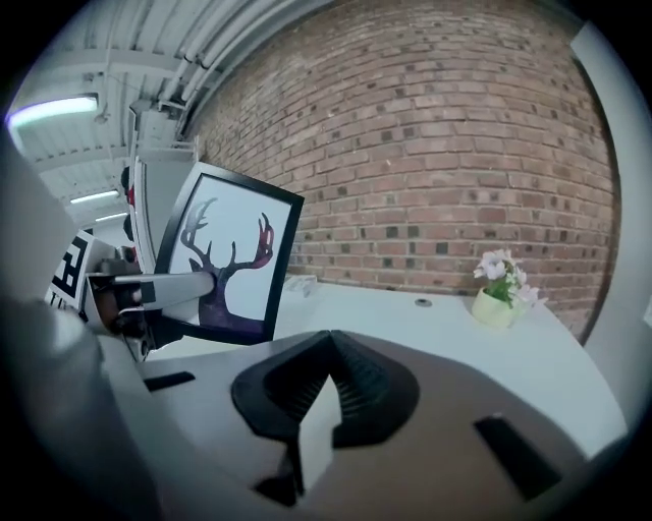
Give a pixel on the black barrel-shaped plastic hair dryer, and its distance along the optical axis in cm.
black barrel-shaped plastic hair dryer not visible
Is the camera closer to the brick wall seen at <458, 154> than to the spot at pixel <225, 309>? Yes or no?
no
